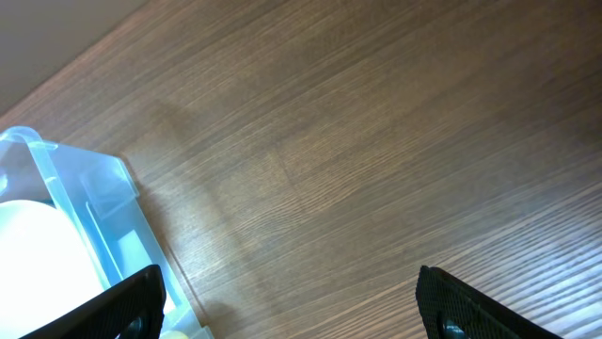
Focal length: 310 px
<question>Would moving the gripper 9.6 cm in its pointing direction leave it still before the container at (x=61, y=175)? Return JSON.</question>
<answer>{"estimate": true}</answer>
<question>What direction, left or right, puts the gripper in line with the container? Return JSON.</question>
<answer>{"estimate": "left"}</answer>
